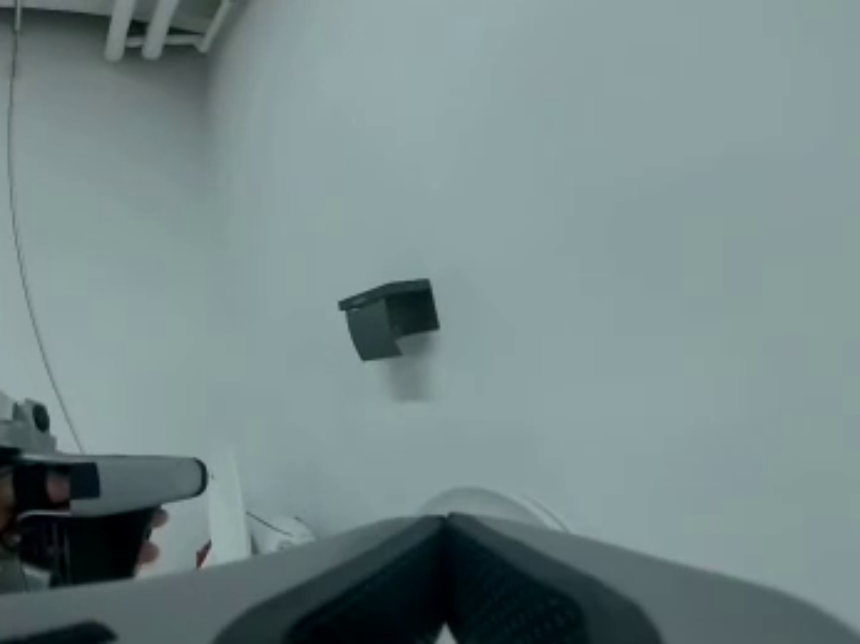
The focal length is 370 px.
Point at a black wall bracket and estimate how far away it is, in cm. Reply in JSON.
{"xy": [391, 312], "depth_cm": 68.1}
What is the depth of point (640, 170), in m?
0.445
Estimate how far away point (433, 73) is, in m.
0.631
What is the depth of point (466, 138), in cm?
61.0
